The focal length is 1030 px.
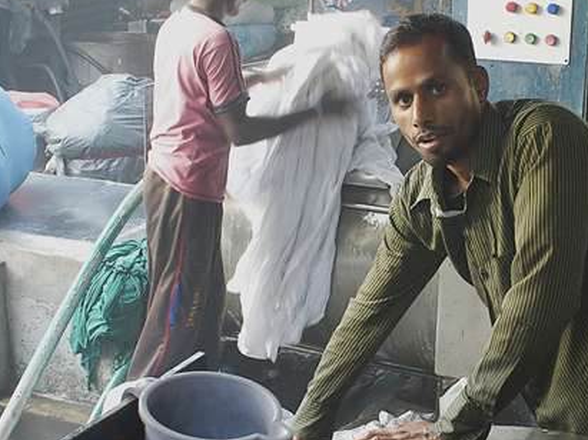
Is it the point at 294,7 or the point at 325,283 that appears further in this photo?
the point at 294,7

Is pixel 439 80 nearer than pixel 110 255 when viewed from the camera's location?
Yes

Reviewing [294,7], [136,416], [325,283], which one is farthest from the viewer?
[294,7]

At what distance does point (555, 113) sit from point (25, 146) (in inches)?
174

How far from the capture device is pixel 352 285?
4.51 m

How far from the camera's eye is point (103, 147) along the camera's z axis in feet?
24.4

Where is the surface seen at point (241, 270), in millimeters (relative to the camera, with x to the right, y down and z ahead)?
(-227, 221, 4481)

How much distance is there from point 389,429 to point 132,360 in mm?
2641

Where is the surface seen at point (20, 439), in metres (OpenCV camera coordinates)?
(-1.36, 1.10, 5.20)

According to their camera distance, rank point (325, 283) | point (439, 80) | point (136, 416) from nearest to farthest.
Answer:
point (136, 416) → point (439, 80) → point (325, 283)

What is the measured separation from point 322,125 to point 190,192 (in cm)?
63

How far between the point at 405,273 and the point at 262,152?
6.86ft

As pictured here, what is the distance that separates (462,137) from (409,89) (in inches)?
6.3

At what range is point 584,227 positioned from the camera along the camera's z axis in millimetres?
2036

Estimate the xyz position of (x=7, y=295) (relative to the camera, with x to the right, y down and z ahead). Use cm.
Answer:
(-148, 39, 543)

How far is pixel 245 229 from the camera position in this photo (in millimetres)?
4756

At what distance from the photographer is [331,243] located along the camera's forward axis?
4.50 metres

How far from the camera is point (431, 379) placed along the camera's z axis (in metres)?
4.95

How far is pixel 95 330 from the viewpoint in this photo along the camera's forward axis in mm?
4937

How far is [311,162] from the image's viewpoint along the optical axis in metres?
4.39

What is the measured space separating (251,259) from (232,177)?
1.18ft

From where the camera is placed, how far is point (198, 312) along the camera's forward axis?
456cm
